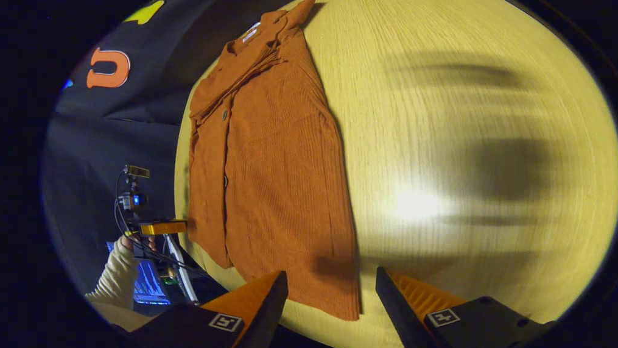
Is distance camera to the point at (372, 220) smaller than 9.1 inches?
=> Yes.
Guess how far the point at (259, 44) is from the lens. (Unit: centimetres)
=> 28.9 centimetres.
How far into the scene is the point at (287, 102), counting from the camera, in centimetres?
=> 21.3 centimetres.
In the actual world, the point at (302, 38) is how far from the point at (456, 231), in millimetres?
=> 314 millimetres.
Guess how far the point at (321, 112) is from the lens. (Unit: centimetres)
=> 17.7 centimetres.
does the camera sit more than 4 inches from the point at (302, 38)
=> Yes.
